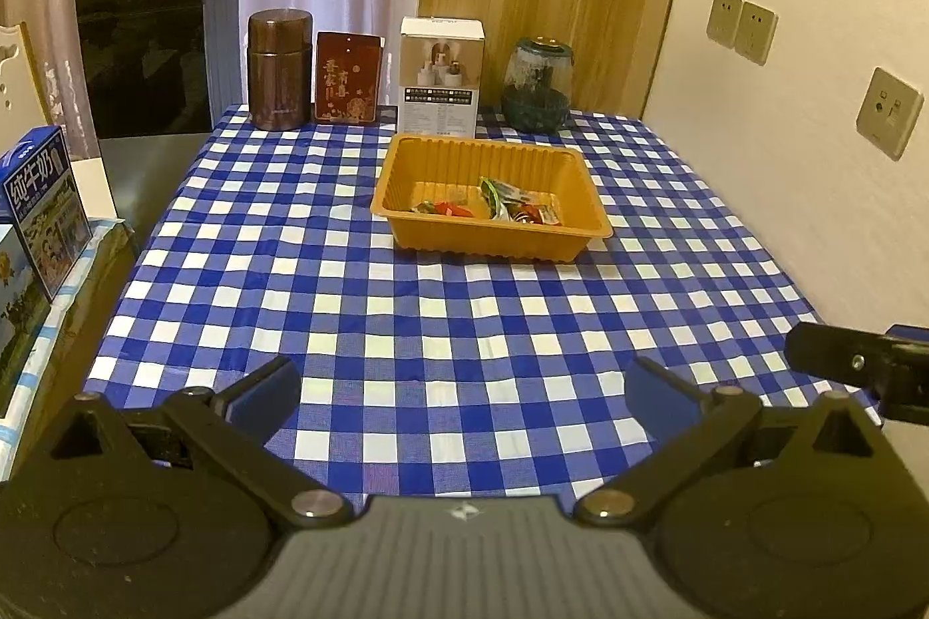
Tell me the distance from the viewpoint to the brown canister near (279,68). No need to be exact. Around 73 centimeters.
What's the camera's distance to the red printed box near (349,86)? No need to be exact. Around 79 centimeters.
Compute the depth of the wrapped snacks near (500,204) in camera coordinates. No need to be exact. Around 64 centimeters.
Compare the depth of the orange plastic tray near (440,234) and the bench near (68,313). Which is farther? The bench.
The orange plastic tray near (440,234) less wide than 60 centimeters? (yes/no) Yes.
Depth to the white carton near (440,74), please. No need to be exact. Around 77 centimeters.
